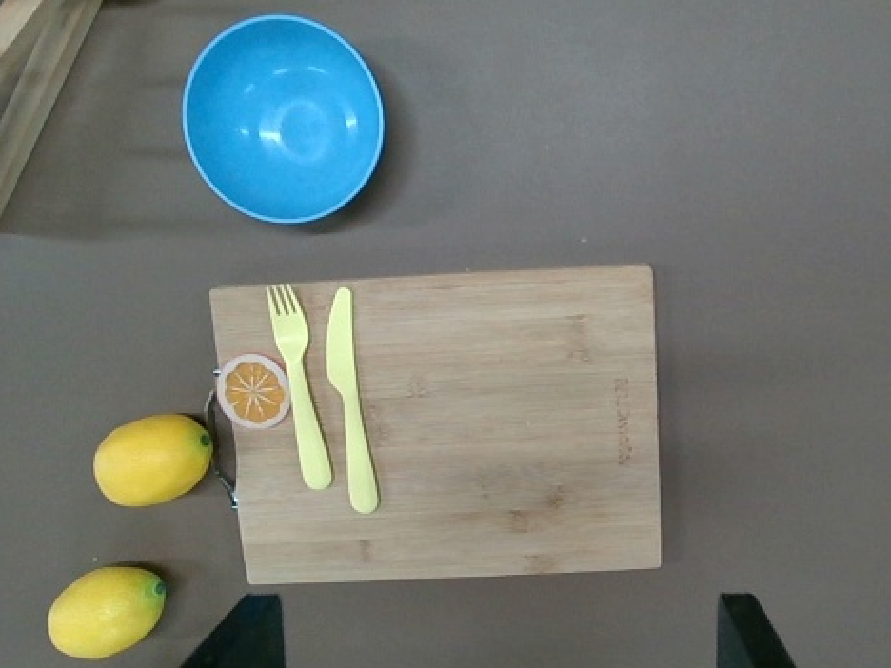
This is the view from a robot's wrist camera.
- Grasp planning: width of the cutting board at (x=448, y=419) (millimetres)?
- Roughly 325 millimetres
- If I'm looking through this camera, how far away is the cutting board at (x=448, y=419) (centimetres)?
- Roughly 56.1 centimetres
